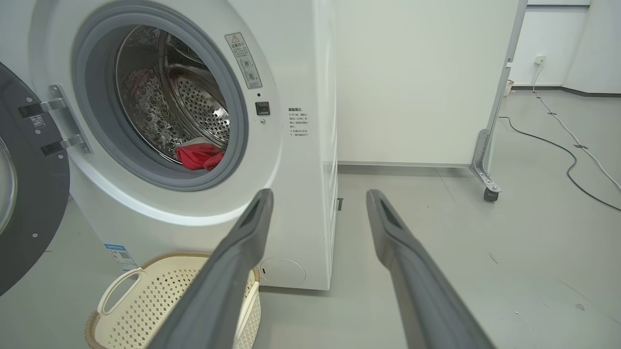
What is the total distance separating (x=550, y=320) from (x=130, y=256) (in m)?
0.935

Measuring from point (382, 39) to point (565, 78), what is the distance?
2.745 m

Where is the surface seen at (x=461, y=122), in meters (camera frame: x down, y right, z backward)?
(-0.181, 0.538, -0.841)

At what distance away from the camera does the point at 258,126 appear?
0.373m

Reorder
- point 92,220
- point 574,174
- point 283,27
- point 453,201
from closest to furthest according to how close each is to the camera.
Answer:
point 283,27 < point 92,220 < point 453,201 < point 574,174

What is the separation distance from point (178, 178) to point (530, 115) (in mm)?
2108

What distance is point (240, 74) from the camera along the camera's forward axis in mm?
337

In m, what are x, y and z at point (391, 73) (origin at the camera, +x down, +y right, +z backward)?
(-0.334, 0.272, -0.794)

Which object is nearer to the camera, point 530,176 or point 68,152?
point 68,152

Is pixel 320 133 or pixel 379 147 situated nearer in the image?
pixel 320 133

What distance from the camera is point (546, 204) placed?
782mm

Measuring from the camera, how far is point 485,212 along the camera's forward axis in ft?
2.533

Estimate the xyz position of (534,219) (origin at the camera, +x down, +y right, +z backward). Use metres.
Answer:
(0.146, 0.704, -0.724)

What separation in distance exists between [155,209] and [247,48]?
38.0 cm

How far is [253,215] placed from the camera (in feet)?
0.284

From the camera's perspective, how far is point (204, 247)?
0.503 metres

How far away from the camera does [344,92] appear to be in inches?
33.39

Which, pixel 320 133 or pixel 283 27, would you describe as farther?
pixel 320 133

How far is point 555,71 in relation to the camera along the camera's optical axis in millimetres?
2193

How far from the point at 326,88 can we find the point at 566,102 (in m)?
2.481

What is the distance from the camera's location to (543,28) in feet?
6.725

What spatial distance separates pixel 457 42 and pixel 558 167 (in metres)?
0.776

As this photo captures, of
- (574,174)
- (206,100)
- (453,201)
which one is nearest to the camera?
(206,100)
